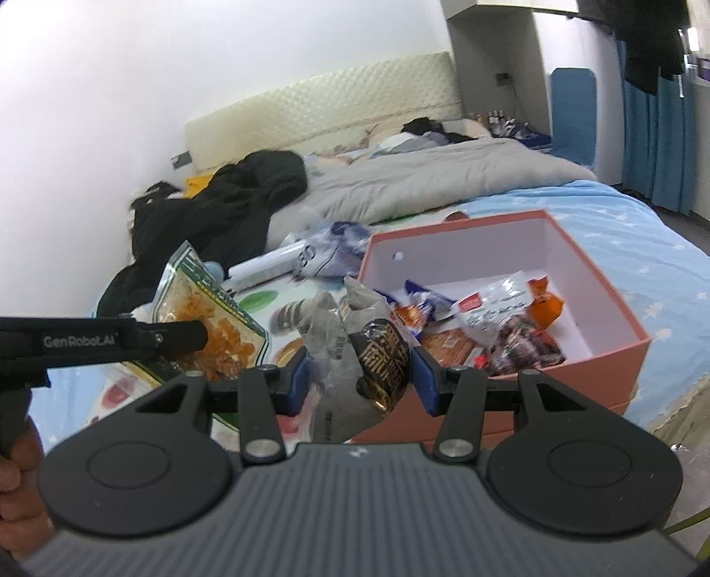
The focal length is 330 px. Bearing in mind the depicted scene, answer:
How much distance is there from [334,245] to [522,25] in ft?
6.21

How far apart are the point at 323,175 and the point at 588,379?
1.00 m

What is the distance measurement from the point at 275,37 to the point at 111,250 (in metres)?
1.68

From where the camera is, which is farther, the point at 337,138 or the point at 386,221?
the point at 337,138

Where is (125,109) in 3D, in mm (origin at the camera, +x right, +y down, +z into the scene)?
(-1745, -1224, 1747)

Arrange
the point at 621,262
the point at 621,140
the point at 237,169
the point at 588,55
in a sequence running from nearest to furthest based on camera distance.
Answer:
the point at 621,262, the point at 237,169, the point at 588,55, the point at 621,140

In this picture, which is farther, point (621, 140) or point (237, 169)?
point (621, 140)

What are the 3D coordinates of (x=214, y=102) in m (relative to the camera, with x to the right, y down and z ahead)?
(-0.982, -1.161, 1.844)

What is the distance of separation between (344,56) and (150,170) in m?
1.62

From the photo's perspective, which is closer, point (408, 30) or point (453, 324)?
point (453, 324)

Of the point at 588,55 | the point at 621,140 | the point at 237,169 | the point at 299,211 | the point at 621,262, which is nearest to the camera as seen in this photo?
the point at 621,262

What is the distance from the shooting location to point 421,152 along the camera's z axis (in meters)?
1.23

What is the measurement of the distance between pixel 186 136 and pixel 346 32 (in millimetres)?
1276

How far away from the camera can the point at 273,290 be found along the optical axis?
717 millimetres

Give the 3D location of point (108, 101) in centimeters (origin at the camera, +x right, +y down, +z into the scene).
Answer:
(-179.2, -122.5, 157.2)

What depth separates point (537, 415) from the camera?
6.2 centimetres

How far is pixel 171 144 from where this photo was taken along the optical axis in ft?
6.37

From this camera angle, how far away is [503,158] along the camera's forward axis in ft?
3.05

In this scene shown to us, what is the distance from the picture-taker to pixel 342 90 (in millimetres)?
1822

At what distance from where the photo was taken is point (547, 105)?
5.048 ft

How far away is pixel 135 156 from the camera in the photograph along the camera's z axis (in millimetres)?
1901

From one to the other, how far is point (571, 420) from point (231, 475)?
71mm

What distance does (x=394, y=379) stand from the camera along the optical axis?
119 mm
